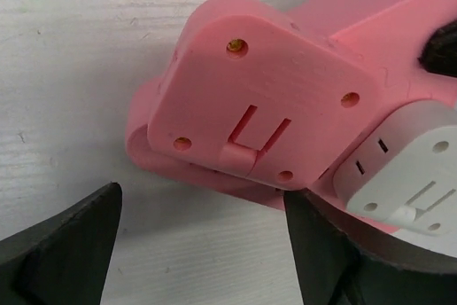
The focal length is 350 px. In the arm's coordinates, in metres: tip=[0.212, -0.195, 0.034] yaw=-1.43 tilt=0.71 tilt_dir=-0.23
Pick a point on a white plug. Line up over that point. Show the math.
White plug: at (424, 172)
Where the gripper would land: (191, 170)
Gap right in the picture ~ 0.073 m
Gap up in the picture ~ 0.014 m
Picture right, in the arm's axes = (cos(yaw), sin(yaw)) = (cos(-1.43), sin(-1.43)) = (0.140, -0.990)
Picture up, in the arm's axes = (-sin(yaw), cos(yaw)) = (0.990, 0.140)
Move = gap right * picture right + gap up * picture up = 0.073 * (0.140, -0.990) + 0.014 * (0.990, 0.140) = (0.024, -0.070) m
Goal = tip + move = (0.212, -0.195) + (0.024, -0.070) = (0.236, -0.265) m
Distance to move = sqrt(0.024**2 + (-0.070)**2) = 0.074 m
Lined up before moving (within 0.02 m)? 0.074 >= 0.02, so no
